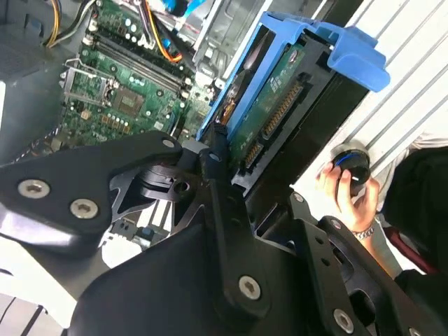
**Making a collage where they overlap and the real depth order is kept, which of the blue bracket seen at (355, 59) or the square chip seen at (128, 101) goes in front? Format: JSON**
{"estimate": "the blue bracket"}

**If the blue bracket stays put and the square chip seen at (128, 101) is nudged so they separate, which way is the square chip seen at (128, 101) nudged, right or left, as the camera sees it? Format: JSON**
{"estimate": "left"}

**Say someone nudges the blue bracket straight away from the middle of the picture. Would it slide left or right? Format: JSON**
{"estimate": "right"}

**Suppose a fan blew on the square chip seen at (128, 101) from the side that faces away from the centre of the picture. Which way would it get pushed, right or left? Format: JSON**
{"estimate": "right"}

